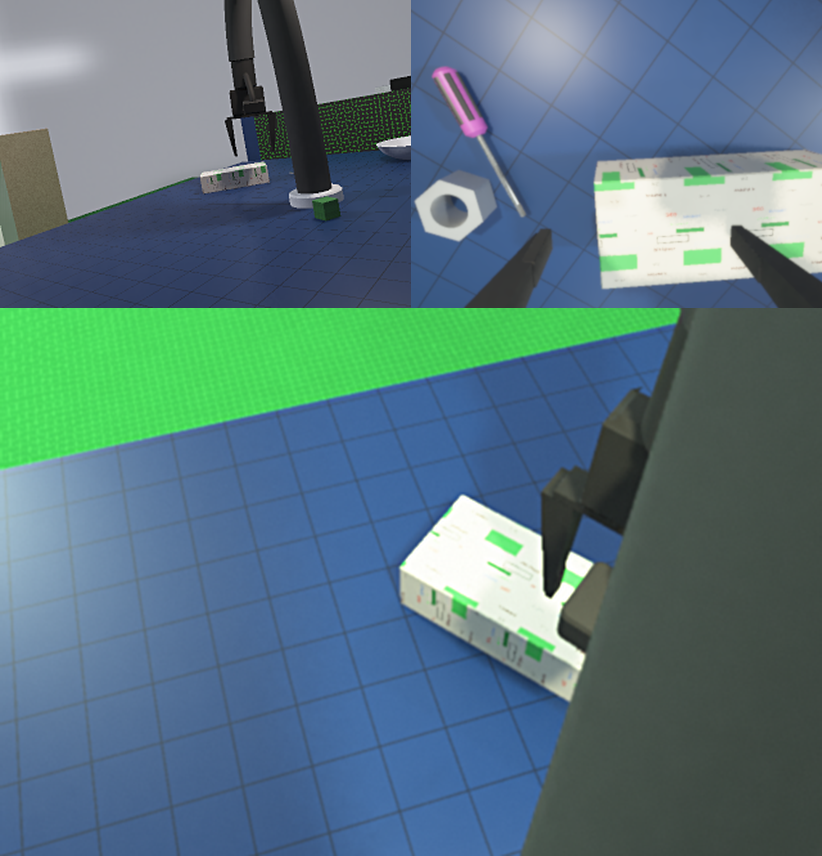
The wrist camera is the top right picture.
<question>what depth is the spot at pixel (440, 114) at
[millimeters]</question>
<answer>161 mm</answer>
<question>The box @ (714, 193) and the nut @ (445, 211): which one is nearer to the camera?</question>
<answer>the box</answer>
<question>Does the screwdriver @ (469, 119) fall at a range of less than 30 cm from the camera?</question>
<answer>yes</answer>
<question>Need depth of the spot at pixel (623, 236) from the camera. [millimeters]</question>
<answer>144 mm</answer>
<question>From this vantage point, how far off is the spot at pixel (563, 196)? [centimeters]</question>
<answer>18.0 cm</answer>
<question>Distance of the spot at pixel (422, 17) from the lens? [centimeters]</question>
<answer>14.4 cm</answer>
